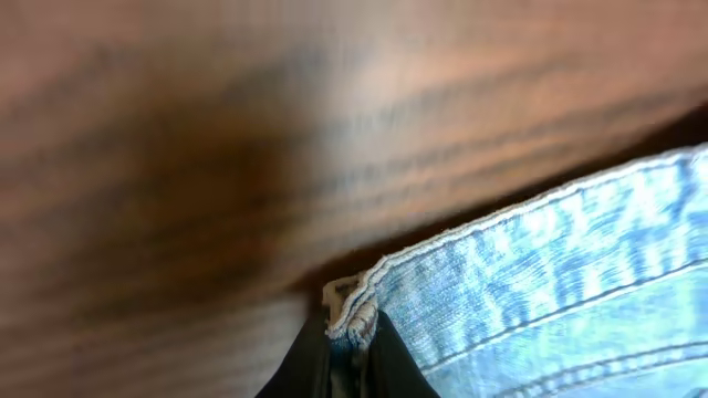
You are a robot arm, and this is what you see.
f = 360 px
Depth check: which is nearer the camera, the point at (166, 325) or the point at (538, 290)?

the point at (166, 325)

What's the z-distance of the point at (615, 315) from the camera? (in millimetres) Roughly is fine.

132 millimetres

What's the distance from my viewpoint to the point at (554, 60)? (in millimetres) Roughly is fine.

107 millimetres

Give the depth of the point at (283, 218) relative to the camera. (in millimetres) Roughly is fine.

100 millimetres

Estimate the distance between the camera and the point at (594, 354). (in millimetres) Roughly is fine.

135 millimetres

